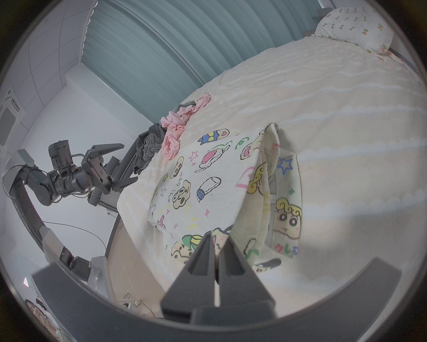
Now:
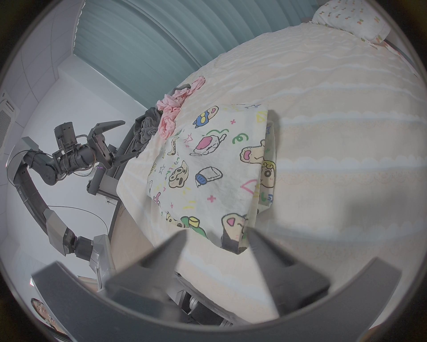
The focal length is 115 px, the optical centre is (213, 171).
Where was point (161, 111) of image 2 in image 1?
[165, 128]
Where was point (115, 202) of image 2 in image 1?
[116, 214]
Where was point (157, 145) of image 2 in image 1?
[160, 165]
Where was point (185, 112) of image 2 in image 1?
[190, 132]
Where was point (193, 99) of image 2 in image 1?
[198, 118]
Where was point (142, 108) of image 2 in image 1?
[146, 122]
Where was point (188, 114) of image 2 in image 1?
[194, 135]
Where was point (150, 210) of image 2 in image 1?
[152, 240]
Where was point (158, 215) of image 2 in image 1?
[161, 248]
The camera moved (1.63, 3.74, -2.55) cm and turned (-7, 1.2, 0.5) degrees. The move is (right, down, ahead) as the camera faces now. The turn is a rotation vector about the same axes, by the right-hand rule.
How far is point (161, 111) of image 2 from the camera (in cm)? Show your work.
Match in image 1: (165, 128)
Lens distortion: too large to triangulate
Estimated depth ≈ 67.1 cm
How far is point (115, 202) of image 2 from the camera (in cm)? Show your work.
Match in image 1: (116, 214)
Lens distortion: too large to triangulate
Estimated depth ≈ 205.2 cm
